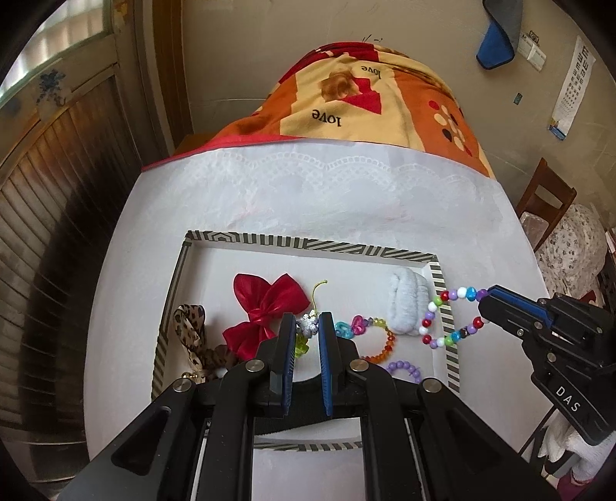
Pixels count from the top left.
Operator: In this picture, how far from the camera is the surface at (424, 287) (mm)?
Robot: 266mm, roughly.
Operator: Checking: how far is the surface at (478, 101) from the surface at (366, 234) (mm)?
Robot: Estimated: 646mm.
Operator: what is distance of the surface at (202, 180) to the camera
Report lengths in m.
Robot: Depth: 0.309m.
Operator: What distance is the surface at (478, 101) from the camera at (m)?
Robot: Depth: 0.465m.
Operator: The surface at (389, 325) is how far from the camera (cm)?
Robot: Estimated at 25.1cm.
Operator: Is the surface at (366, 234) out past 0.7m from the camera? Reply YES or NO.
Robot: NO
